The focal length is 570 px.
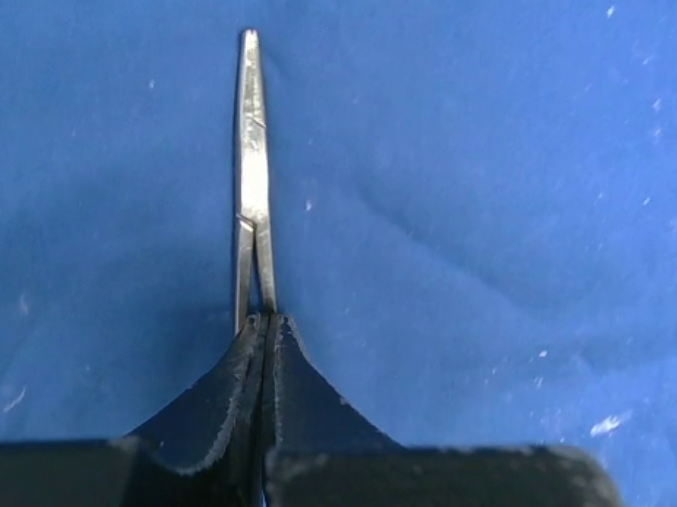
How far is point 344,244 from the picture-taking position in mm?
140

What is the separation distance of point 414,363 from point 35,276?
10.0 cm

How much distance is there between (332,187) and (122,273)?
5.2cm

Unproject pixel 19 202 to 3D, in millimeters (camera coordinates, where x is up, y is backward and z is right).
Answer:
(11, -113, -66)

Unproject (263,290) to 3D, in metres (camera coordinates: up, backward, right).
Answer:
(-0.009, -0.139, -0.018)

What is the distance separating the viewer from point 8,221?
0.373ft

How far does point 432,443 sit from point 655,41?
0.127 meters

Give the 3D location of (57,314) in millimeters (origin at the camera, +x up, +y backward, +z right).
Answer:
(-14, -125, -63)

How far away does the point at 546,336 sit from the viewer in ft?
0.568

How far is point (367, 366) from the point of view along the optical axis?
157 mm

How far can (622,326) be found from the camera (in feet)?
0.590

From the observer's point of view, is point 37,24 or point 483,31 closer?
point 37,24

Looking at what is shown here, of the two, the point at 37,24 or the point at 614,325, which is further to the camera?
the point at 614,325

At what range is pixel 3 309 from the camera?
12.1cm

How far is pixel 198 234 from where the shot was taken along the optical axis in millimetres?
128

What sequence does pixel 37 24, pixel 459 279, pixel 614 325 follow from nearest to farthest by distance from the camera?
pixel 37 24 < pixel 459 279 < pixel 614 325

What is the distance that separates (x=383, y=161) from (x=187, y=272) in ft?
0.174

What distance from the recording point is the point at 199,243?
12.9 centimetres

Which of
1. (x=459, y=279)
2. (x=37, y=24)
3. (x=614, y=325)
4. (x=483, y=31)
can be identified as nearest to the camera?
(x=37, y=24)

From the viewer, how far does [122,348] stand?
0.438ft

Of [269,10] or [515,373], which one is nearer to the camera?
[269,10]

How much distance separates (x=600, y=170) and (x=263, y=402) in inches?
4.49
